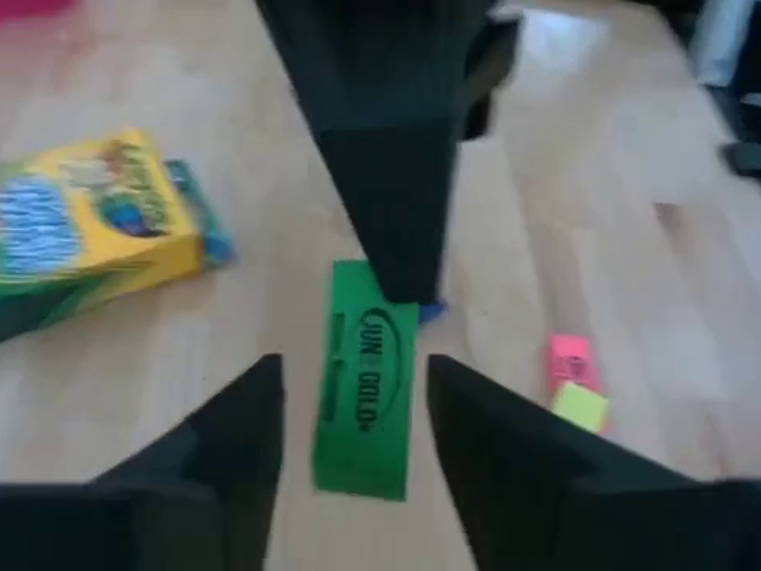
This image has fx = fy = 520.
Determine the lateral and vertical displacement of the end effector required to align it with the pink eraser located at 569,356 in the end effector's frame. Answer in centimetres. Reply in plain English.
It's 11.0 centimeters right and 5.5 centimeters down.
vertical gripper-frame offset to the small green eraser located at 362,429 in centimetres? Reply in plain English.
0.3 centimeters down in the tool frame.
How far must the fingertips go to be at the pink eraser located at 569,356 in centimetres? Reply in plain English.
Something like 17.1 centimeters.
